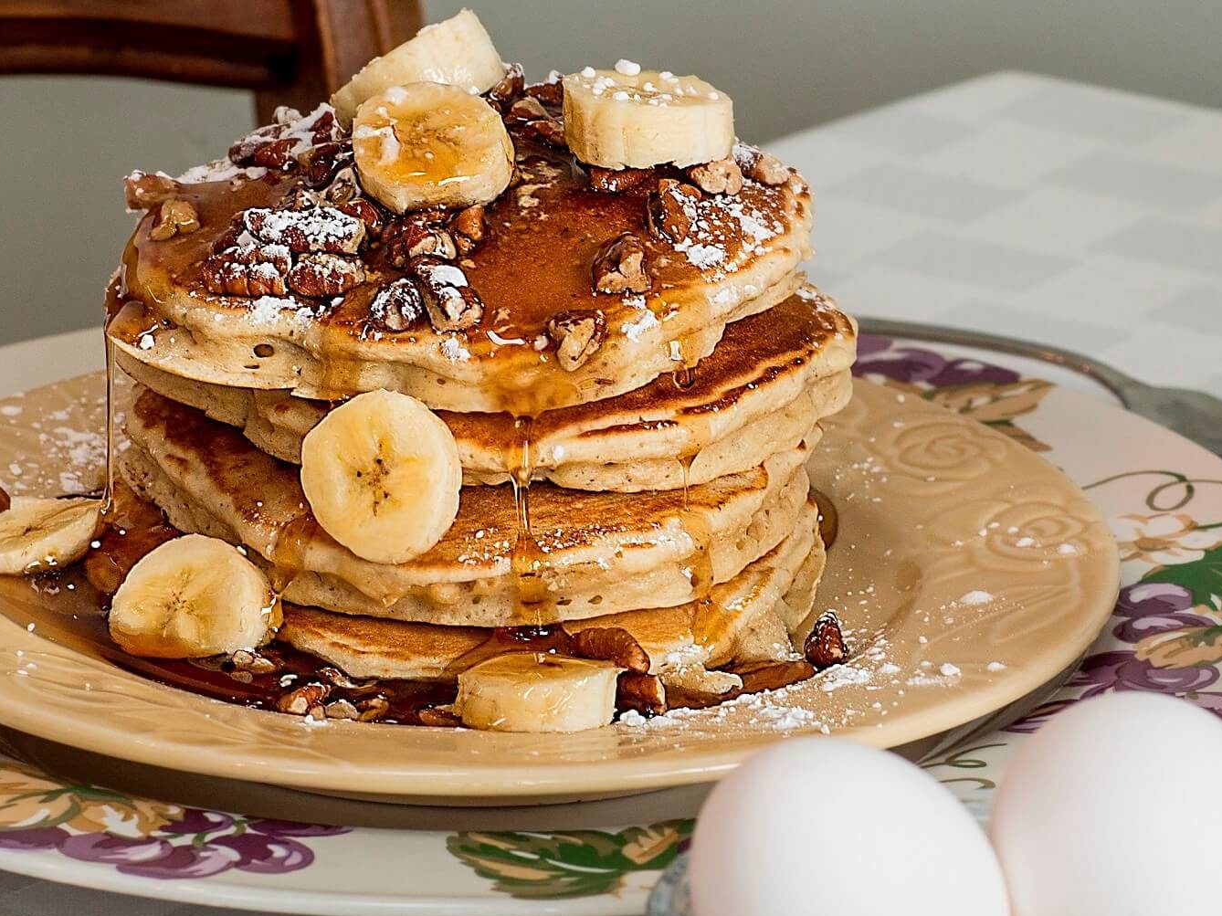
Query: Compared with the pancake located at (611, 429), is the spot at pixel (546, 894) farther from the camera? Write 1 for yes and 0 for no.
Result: 0
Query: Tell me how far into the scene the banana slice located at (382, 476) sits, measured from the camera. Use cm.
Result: 48.9
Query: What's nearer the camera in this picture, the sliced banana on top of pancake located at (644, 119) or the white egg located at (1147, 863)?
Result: white egg
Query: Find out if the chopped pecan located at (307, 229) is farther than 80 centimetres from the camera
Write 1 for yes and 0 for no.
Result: 0
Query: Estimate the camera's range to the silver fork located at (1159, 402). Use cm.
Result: 65.3
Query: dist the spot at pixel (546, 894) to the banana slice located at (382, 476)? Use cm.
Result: 9.6
